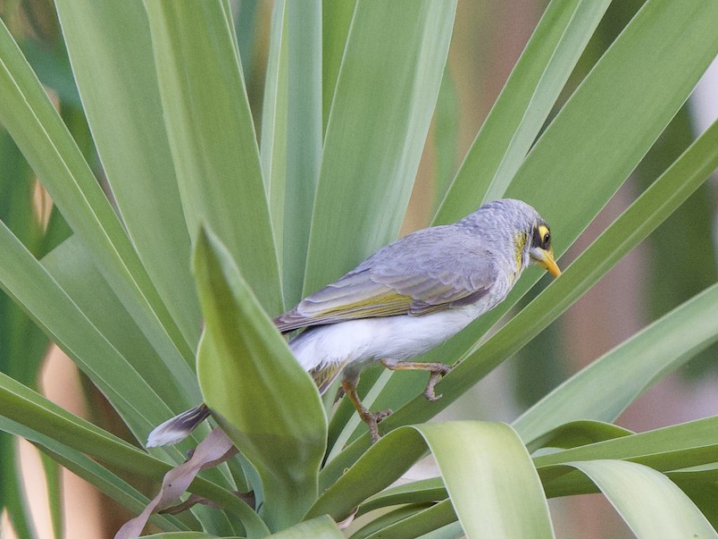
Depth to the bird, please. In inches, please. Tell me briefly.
Approximately 29.1 inches.
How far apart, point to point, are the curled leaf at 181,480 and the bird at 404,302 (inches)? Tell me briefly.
Roughly 8.4 inches in a straight line.
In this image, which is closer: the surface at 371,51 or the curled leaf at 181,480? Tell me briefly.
Going with the curled leaf at 181,480.
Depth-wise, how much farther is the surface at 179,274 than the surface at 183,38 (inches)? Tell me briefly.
By about 3.6 inches.
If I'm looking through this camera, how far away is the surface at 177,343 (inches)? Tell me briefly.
About 27.7 inches from the camera.
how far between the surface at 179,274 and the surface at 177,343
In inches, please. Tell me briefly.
About 1.7 inches apart.
